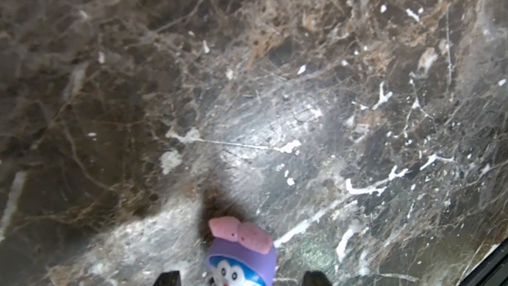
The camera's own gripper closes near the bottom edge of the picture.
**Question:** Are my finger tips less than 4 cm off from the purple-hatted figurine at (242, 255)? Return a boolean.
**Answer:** True

